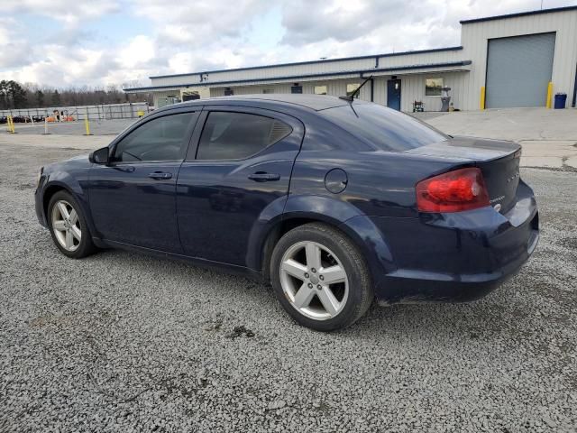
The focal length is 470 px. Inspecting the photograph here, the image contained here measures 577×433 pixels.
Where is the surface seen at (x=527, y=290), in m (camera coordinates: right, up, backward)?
(1.88, -0.58, -3.66)

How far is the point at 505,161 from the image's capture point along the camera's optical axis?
115 inches

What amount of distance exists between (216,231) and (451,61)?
3021cm

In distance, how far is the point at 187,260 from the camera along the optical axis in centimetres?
369

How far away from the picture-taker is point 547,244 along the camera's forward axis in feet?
15.5

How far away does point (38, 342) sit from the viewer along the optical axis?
3.03 m

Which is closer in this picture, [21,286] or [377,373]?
[377,373]

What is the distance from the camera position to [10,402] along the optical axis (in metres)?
2.42

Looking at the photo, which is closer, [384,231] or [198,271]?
[384,231]

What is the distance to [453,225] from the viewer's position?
2.55 meters

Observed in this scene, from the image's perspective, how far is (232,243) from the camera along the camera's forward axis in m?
3.34

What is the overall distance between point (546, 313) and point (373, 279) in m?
1.41

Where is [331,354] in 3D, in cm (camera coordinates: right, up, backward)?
(26, -84, -282)

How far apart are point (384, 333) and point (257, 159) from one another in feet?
4.76

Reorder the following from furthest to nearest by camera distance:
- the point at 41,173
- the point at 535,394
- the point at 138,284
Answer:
1. the point at 41,173
2. the point at 138,284
3. the point at 535,394

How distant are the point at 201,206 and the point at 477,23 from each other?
30.2m

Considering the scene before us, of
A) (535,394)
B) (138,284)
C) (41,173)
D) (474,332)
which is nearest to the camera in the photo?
(535,394)

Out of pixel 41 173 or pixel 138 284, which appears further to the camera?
pixel 41 173

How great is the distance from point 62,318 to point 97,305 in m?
0.28

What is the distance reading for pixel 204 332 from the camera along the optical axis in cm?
313

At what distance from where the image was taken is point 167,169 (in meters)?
3.66

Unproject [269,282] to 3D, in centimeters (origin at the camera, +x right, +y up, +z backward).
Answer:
(-14, -48, -335)

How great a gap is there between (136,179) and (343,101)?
5.95 ft
